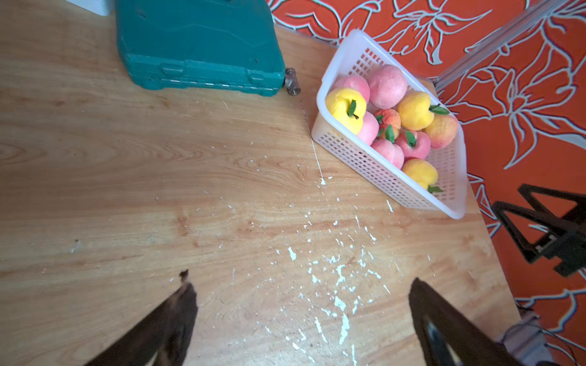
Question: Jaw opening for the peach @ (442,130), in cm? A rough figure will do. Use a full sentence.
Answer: The span of the peach @ (442,130) from edge to edge is 6 cm.

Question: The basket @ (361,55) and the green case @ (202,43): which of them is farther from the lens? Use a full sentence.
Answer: Checking the basket @ (361,55) against the green case @ (202,43), the farther from the camera turns out to be the basket.

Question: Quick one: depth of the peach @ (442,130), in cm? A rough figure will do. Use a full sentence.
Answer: Measured from the camera, the peach @ (442,130) is 44 cm away.

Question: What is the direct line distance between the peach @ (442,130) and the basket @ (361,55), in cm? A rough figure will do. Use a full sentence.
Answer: The straight-line distance between the peach @ (442,130) and the basket @ (361,55) is 23 cm.

